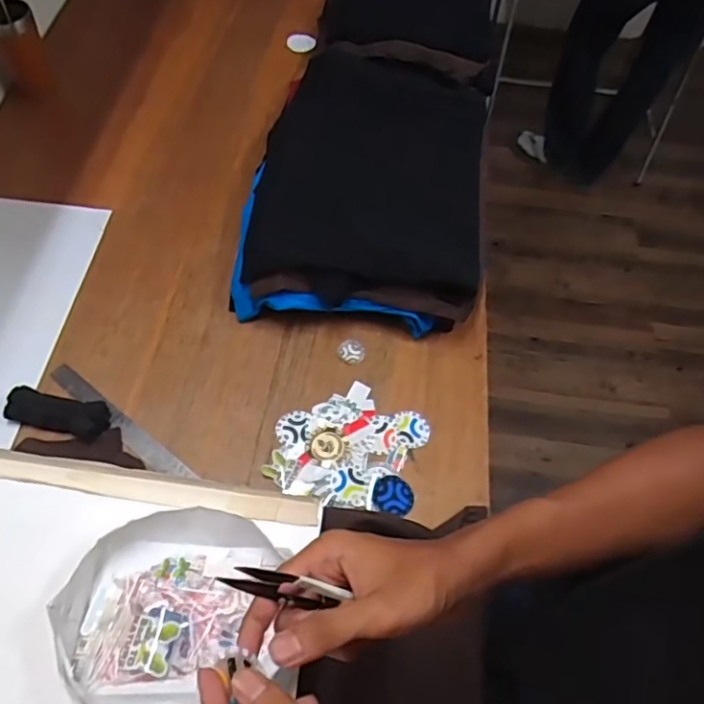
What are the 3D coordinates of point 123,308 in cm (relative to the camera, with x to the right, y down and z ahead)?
(-33.5, -6.4, 86.6)

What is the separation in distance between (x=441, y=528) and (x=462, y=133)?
813 millimetres

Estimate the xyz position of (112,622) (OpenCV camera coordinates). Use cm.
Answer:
(-20.2, 22.8, 49.9)

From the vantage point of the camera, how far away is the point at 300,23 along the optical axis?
121.9cm

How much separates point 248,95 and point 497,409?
3.407 feet

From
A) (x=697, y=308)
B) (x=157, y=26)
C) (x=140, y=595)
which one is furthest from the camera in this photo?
(x=697, y=308)

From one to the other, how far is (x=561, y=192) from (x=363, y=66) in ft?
4.11

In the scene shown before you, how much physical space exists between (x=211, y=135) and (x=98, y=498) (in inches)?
28.45

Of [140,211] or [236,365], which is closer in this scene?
[236,365]

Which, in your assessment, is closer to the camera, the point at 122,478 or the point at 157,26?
the point at 122,478

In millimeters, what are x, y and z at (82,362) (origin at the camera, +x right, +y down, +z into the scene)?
(-374, 14, 819)

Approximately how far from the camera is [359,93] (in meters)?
1.17

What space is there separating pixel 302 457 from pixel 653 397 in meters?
1.38

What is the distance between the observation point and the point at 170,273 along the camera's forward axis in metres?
0.90

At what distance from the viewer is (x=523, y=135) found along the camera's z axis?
217.1 centimetres

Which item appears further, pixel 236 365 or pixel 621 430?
pixel 621 430

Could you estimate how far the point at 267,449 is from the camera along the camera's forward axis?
0.78 m

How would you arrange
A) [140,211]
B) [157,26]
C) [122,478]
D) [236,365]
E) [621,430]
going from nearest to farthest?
[122,478] → [236,365] → [140,211] → [157,26] → [621,430]

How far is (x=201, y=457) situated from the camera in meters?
0.77

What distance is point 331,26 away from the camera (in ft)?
4.83

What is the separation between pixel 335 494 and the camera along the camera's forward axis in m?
0.73

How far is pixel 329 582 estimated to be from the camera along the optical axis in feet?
1.18

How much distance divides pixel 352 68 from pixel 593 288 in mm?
1198
